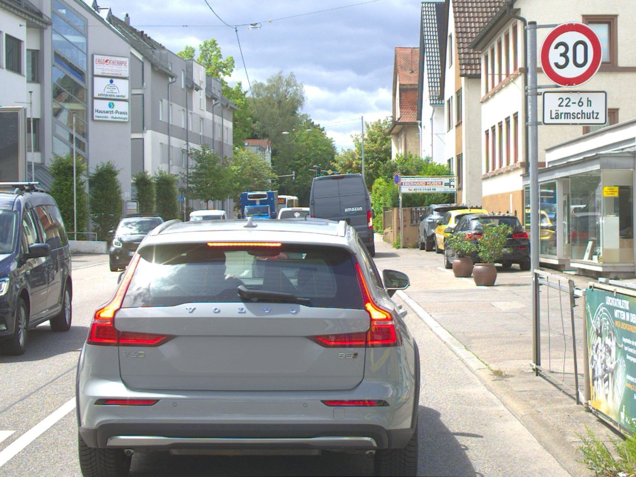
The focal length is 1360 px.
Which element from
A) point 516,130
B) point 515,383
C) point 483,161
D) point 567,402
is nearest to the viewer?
point 567,402

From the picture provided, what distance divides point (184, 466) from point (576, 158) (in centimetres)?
2878

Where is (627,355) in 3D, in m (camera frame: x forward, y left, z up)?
(8.84, -2.02, -0.76)

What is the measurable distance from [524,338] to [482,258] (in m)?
14.9

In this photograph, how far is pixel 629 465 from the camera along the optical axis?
810cm

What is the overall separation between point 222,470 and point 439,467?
5.41 ft

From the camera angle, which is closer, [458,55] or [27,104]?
[27,104]

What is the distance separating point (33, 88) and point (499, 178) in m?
22.7

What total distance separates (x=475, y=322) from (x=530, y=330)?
1.79 meters

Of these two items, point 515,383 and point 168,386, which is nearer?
point 168,386

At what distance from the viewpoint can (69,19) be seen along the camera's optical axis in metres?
70.5

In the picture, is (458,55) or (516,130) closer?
(516,130)

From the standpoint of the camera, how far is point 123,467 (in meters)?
7.19

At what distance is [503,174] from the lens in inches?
1915

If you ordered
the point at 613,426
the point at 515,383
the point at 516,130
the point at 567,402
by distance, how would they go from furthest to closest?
the point at 516,130 → the point at 515,383 → the point at 567,402 → the point at 613,426

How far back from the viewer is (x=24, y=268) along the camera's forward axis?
14806mm

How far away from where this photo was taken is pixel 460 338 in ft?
54.3

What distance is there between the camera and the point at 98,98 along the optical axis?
217ft

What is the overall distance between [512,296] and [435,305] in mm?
2222

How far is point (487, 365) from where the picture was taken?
13.5 m

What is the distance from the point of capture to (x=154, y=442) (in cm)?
649

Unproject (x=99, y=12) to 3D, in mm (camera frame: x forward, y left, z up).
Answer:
(65806, 10559, 10848)

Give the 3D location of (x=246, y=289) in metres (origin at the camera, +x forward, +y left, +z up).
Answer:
(8.65, 0.45, -0.32)
